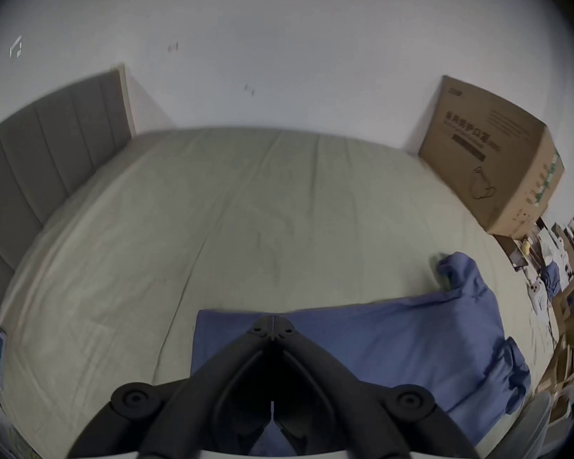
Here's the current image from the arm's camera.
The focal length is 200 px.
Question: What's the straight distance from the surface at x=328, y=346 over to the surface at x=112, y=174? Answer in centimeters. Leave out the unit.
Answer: 73.9

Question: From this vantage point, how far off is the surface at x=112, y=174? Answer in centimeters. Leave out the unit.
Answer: 46.8

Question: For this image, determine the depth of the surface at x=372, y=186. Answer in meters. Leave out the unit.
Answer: 0.549

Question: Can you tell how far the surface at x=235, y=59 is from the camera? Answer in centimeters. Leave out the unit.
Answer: 60.1

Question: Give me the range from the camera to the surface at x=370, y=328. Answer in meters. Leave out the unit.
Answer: 0.258

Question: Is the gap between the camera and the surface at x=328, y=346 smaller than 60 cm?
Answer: Yes

